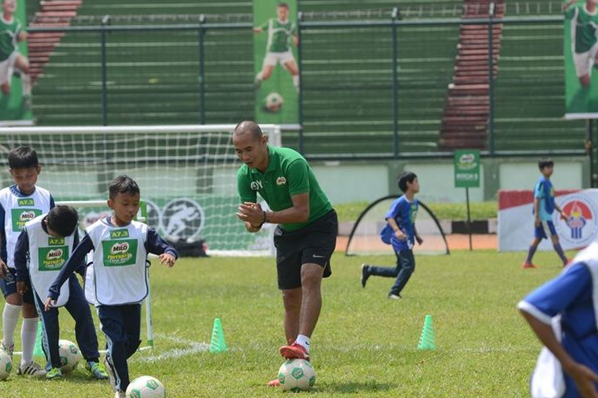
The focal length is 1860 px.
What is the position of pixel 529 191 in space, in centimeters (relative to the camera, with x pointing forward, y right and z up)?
(4105, 510, 17)

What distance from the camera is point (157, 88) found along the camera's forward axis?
59864 mm

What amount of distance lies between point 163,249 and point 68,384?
189 centimetres

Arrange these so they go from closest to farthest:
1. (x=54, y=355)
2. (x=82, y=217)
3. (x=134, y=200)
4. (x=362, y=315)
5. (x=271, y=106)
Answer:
1. (x=134, y=200)
2. (x=54, y=355)
3. (x=362, y=315)
4. (x=82, y=217)
5. (x=271, y=106)

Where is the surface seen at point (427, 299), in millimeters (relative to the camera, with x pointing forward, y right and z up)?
(23802, 1645, -1291)

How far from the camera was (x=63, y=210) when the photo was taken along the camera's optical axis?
13.8 metres

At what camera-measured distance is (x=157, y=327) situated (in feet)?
65.0

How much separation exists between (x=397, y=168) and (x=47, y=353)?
4001 cm

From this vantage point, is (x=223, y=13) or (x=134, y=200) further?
(x=223, y=13)

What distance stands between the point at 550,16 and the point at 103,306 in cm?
4559

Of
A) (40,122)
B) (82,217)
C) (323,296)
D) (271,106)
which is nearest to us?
(323,296)

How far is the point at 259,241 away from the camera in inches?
1539

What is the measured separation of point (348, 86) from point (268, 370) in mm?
41805

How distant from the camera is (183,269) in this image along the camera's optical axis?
33144 millimetres

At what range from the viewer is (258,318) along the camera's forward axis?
67.9 ft

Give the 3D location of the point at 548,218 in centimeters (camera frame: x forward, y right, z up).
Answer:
(3288, 442, -35)

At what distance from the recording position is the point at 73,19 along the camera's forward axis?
6105 centimetres

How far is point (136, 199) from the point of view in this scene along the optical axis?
11908mm

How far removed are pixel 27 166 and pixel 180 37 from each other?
1891 inches

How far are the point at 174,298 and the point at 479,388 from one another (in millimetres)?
12685

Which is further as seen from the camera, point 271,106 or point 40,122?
point 40,122

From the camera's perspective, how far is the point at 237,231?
39848 millimetres
